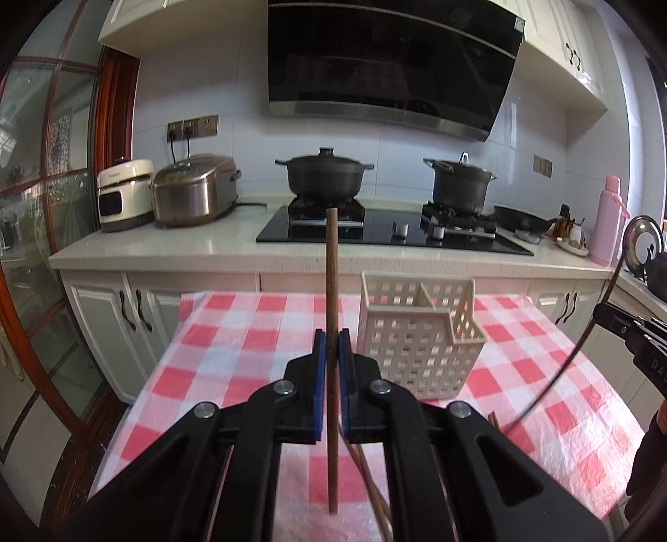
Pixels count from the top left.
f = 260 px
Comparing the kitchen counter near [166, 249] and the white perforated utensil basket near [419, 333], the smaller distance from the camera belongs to the white perforated utensil basket.
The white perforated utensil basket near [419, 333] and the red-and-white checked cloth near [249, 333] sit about 11.4 inches from each other.
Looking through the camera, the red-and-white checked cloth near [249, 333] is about 16.4 inches away.
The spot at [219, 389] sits 11.7 inches from the camera.
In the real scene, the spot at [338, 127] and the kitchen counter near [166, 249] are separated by 31.1 inches, point to point.
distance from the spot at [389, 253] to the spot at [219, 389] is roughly 16.2 inches
